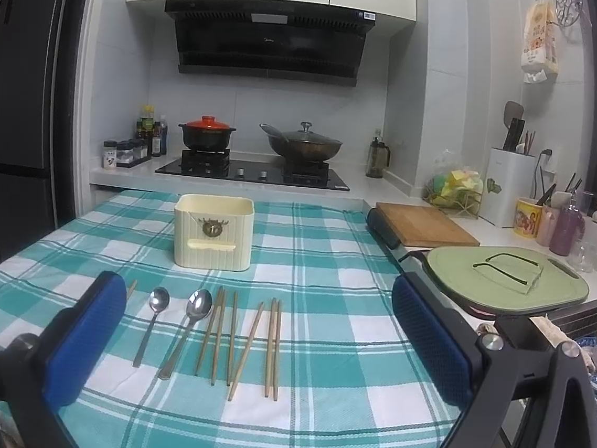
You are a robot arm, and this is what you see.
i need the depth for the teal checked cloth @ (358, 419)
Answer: 27.9 cm
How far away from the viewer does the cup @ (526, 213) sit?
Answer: 72.2 cm
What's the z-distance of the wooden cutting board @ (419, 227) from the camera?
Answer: 73.3 cm
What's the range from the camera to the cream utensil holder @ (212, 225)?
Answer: 61.3 cm
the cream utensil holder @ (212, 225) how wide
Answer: 15.2 cm
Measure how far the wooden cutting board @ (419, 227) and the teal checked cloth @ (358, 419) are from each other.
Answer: 56.1 cm
